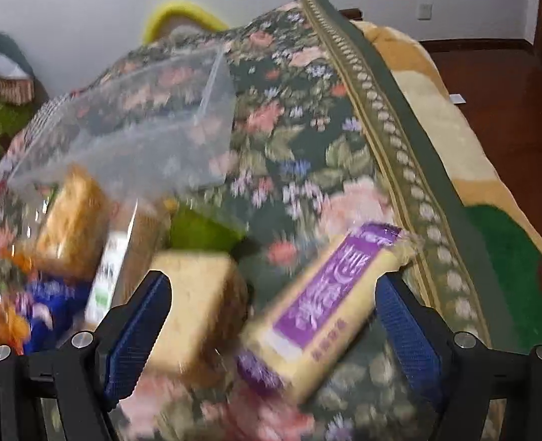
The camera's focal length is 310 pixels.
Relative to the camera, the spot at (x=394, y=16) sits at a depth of 1252 millimetres.
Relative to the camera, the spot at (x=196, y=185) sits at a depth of 271 millimetres.
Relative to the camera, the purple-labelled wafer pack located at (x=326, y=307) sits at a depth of 149 millimetres.
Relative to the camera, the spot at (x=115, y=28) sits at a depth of 1166 millimetres.
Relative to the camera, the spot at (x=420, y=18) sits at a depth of 1254 millimetres.
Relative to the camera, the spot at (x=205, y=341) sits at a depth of 147 millimetres.
